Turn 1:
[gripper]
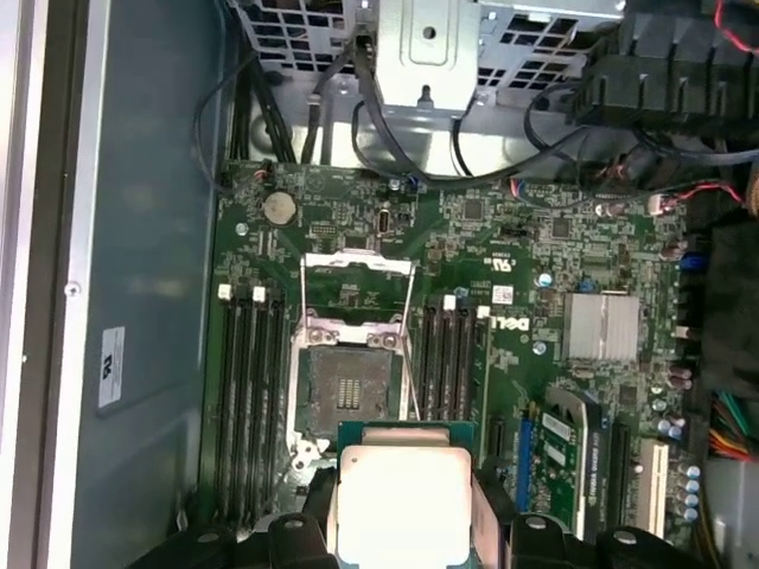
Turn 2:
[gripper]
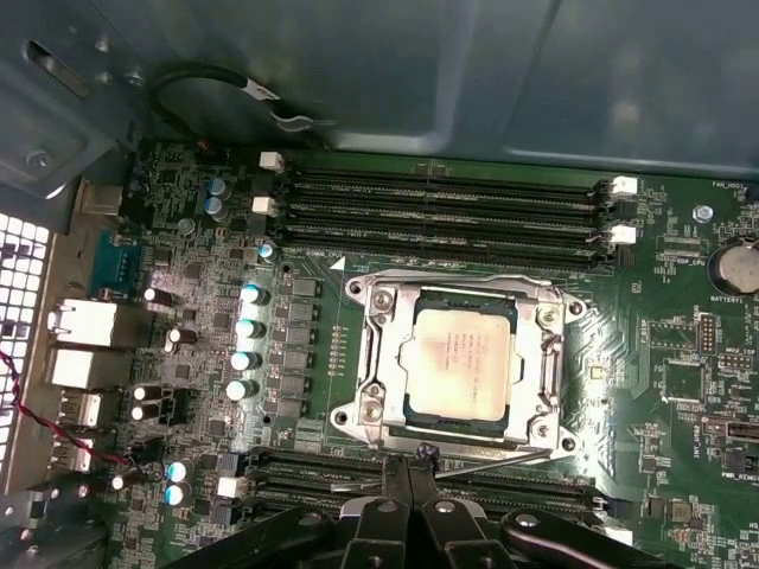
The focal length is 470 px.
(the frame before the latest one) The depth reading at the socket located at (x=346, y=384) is thirty centimetres.
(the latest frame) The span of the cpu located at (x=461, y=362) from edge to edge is five centimetres.
